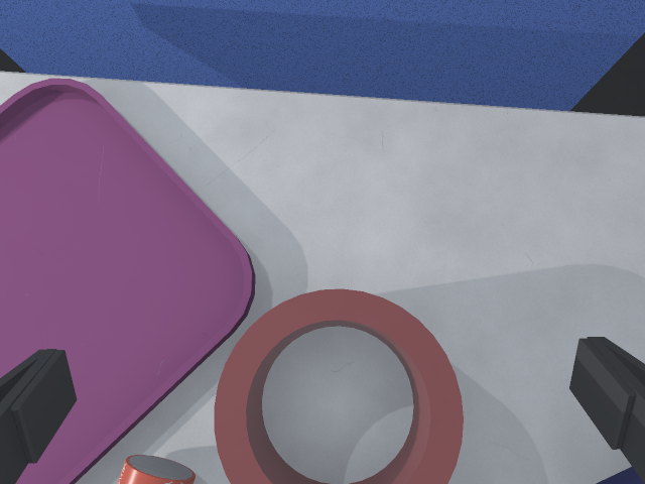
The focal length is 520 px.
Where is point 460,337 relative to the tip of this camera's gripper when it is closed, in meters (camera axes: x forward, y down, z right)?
(0.157, 0.022, 0.070)

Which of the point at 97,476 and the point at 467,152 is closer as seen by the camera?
the point at 97,476

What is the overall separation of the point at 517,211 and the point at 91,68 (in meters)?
0.80

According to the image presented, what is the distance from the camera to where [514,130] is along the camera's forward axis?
290 millimetres

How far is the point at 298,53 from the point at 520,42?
304mm

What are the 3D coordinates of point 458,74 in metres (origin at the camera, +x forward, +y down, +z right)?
(0.773, -0.248, 0.201)

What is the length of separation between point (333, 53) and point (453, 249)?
55.0cm

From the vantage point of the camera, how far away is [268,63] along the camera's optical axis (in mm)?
791

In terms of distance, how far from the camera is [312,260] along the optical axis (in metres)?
0.28

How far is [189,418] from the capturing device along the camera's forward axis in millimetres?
262

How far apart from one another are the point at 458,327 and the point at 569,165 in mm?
109

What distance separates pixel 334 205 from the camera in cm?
28.4

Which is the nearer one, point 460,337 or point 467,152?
point 460,337

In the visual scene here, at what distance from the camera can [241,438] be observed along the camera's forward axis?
0.702ft

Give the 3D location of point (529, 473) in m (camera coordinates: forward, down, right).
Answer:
(0.253, 0.112, 0.100)

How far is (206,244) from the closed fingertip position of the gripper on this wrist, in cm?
18.1

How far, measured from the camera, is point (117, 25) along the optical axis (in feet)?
2.40

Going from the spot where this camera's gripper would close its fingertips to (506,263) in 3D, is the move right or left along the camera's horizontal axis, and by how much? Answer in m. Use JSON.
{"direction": "right", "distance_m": 0.097}

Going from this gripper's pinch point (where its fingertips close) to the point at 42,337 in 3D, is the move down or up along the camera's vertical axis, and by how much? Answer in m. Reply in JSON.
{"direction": "down", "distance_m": 0.022}

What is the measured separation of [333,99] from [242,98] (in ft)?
0.17

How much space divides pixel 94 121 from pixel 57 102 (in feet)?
0.08

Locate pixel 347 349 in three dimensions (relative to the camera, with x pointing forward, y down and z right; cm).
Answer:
(26.7, 5.5, 1.3)

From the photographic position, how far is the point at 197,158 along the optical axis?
292 millimetres

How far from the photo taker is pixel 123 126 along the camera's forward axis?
284mm
